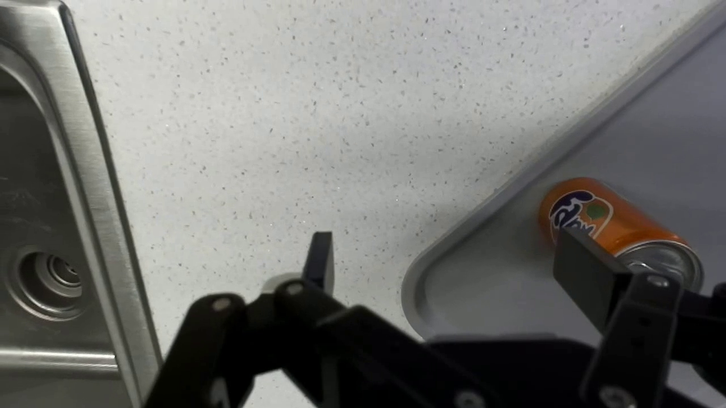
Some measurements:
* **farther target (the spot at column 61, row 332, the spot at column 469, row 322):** the spot at column 61, row 332
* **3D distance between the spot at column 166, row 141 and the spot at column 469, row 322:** 29.9 cm
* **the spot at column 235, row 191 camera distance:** 34.6 cm
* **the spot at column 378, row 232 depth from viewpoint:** 35.1 cm
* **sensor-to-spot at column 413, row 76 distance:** 30.3 cm
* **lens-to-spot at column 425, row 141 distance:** 32.0 cm
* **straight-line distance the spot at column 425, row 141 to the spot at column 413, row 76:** 4.9 cm
